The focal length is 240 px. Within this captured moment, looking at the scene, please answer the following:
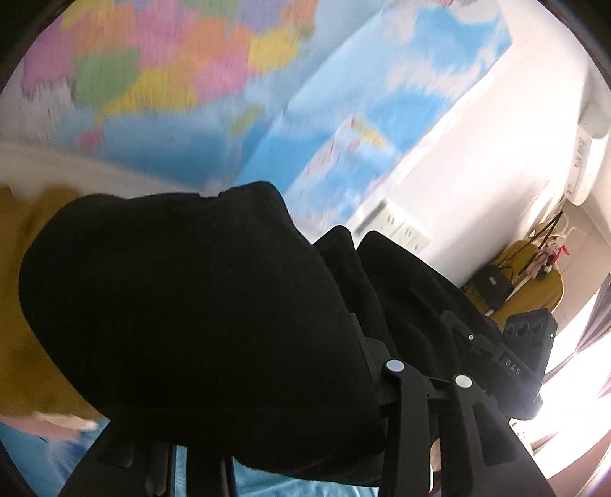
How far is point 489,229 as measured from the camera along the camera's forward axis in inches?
27.28

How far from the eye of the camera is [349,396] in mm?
72

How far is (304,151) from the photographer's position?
27.8cm

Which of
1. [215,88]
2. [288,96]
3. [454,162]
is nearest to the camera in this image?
[215,88]

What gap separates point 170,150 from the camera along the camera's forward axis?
0.21 m

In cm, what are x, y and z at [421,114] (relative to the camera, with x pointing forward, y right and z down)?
(27.6, 17.4, -22.5)

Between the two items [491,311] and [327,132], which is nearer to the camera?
[327,132]

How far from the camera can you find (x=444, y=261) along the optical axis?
2.353ft

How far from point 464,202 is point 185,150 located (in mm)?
617

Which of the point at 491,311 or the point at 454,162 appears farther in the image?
the point at 491,311

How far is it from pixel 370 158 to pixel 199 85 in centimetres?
25.4

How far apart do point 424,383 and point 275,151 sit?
27.8 centimetres

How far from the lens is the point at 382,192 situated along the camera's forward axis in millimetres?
382

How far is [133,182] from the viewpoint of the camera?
0.22 m

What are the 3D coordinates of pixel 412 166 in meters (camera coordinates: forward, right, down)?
(0.355, 0.183, -0.167)

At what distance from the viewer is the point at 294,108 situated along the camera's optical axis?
8.96 inches

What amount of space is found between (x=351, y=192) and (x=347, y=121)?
0.12 metres

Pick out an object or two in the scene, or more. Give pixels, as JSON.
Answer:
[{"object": "blue sheet", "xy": [34, 455]}, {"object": "black garment", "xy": [199, 321]}]
